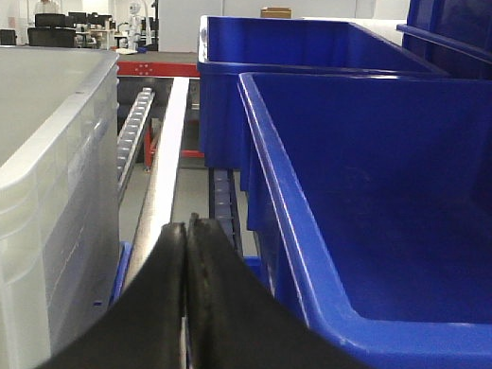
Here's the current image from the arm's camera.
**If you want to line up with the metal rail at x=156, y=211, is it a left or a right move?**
Going by the photo, left.

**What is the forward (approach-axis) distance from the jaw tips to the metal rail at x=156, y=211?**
Estimated 369 mm.

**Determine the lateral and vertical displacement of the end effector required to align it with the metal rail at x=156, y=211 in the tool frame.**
Shift 33 mm to the left and 213 mm down.

